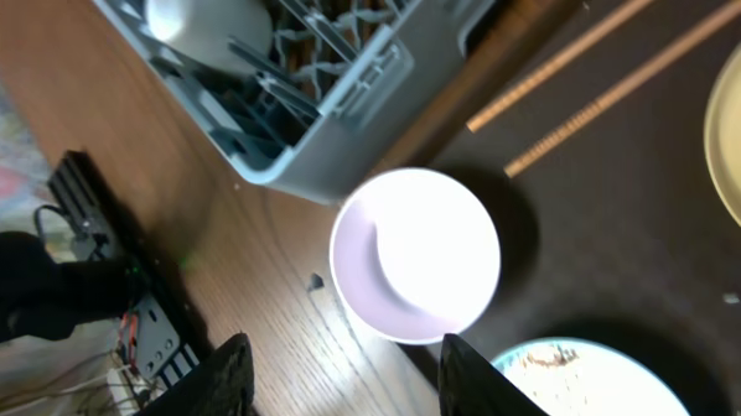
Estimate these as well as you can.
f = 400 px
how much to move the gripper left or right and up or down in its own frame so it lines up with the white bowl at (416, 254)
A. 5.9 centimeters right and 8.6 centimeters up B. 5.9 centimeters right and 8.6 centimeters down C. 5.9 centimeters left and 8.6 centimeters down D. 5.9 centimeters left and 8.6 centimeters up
B
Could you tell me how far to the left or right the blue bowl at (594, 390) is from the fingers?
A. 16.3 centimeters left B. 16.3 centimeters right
B
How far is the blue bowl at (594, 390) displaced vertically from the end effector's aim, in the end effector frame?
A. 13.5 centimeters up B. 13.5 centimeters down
B
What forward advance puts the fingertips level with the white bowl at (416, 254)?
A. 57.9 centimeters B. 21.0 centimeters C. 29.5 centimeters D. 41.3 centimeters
B
